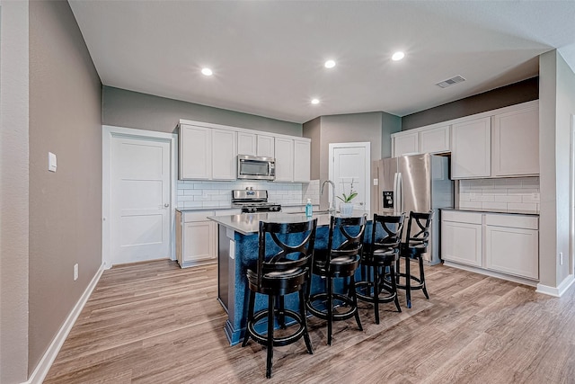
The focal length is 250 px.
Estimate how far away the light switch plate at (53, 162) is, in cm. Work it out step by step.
Edges: (52, 152), (52, 172)
Real size ~ 13.7 cm
Apparent size = 172 - 152 = 20 px
Depth = focal length * real size / apparent size = 250 * 13.7 / 20 = 171.2 cm
